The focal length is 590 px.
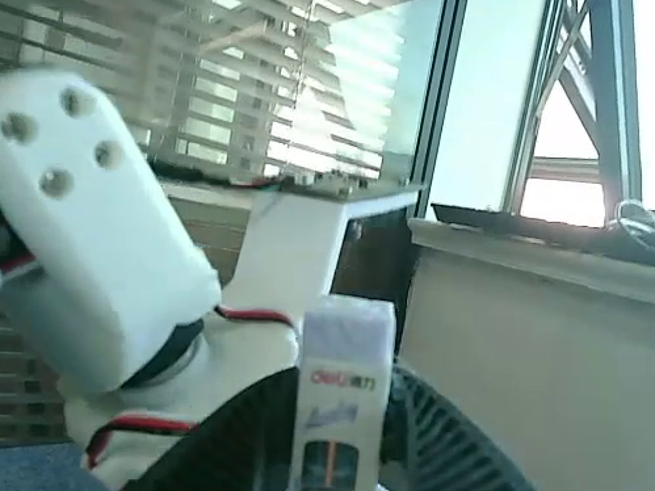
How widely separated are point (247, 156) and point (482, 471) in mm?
663

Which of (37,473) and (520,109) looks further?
(520,109)

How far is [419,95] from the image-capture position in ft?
2.687

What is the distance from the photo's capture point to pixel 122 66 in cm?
64.8

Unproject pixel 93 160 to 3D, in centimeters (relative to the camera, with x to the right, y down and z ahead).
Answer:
(-4.0, -1.5, 10.7)

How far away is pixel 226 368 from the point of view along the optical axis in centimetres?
14.5

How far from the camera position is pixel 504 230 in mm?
607

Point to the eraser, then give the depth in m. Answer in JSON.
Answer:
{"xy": [338, 440], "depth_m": 0.111}

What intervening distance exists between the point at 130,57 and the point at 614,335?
557 millimetres

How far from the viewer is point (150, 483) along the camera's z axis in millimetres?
89

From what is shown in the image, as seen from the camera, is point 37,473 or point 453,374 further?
point 453,374

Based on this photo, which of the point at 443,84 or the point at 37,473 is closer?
the point at 37,473

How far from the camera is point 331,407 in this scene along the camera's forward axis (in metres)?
0.110

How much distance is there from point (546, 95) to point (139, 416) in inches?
36.10

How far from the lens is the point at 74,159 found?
0.343 feet

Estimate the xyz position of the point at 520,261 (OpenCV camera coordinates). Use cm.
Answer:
(19.7, 1.7, 59.2)

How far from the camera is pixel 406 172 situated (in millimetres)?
824
